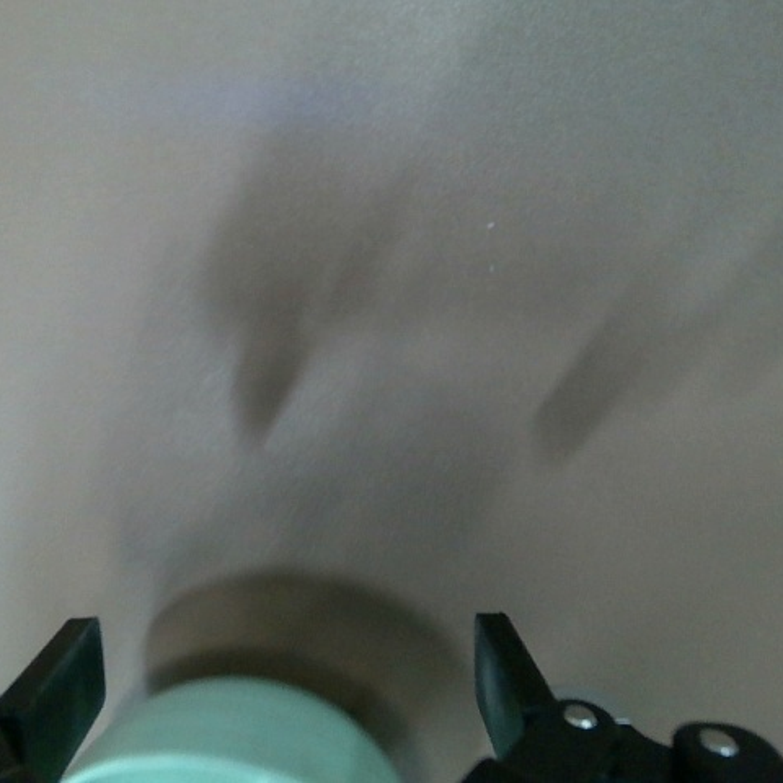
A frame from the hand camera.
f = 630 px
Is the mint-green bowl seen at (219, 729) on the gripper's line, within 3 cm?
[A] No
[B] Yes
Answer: A
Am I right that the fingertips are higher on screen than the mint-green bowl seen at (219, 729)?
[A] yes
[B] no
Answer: A
